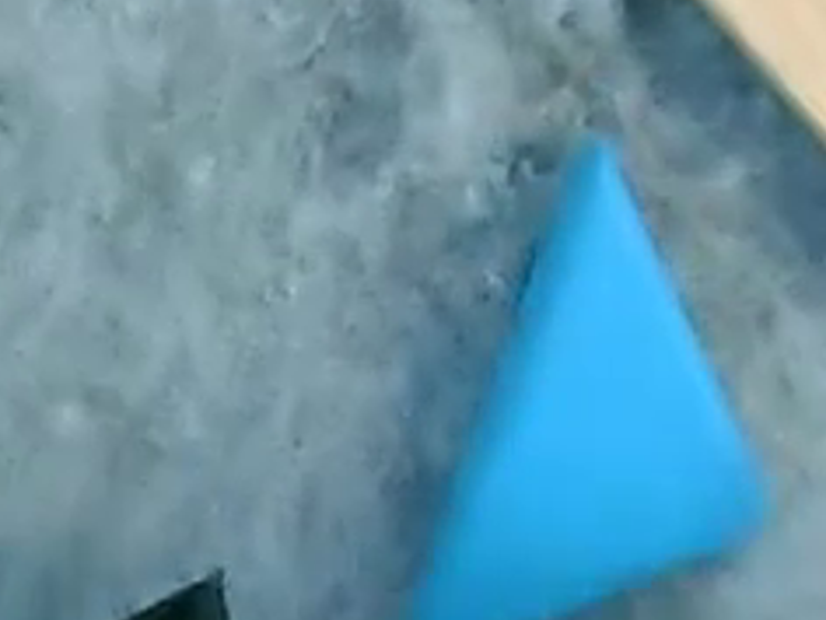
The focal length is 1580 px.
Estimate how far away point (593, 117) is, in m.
0.125
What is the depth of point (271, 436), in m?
0.136
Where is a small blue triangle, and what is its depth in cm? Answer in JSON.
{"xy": [589, 436], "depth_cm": 13.0}
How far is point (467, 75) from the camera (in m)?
0.124
